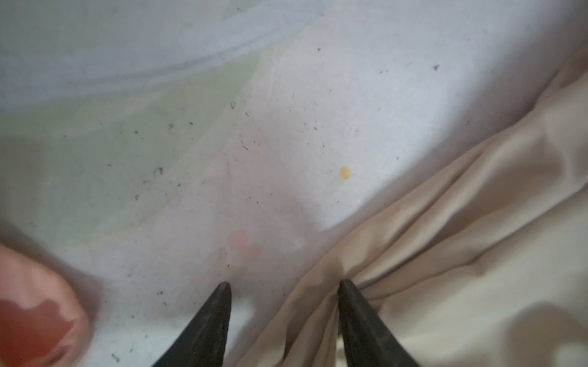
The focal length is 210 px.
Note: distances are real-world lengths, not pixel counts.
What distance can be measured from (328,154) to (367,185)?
25mm

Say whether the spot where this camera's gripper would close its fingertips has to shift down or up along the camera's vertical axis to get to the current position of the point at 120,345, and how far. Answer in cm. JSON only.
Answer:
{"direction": "down", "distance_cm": 2.0}

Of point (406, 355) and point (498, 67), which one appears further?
point (498, 67)

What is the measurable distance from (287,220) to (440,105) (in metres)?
0.10

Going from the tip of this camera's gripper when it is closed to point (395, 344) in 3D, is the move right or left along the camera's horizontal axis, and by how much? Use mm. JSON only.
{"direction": "right", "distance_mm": 33}

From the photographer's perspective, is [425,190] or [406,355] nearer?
[406,355]

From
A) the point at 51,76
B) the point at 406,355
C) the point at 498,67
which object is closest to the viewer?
the point at 406,355

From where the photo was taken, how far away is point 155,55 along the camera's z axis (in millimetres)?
86

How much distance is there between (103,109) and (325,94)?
0.312 feet

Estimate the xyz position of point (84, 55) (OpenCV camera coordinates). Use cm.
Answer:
(-8.1, -4.6, 8.2)

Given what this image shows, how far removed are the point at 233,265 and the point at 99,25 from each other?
109mm

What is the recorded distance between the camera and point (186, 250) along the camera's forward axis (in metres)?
0.09

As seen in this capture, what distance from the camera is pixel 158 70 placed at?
87 mm

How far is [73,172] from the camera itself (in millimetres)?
84

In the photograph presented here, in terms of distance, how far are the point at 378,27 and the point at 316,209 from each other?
3.42 inches

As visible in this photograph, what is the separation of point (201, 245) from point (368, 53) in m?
0.12

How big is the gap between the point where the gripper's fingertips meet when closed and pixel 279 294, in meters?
0.009

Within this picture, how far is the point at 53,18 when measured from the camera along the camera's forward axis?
8.0cm

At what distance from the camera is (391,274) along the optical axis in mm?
102

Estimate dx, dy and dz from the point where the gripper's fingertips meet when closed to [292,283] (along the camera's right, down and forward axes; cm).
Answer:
(0.3, -0.1, 0.8)

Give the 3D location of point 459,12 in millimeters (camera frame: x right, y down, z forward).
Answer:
(87, -77, 103)

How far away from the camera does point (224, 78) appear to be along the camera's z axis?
3.57 inches

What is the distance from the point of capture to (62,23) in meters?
0.08

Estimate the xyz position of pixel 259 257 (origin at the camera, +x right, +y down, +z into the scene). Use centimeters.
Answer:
(-1.3, 3.6, 9.9)

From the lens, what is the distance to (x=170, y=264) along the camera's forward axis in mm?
93

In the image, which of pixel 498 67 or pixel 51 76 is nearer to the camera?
pixel 51 76

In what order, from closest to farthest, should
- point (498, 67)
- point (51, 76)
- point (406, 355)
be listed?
point (406, 355), point (51, 76), point (498, 67)
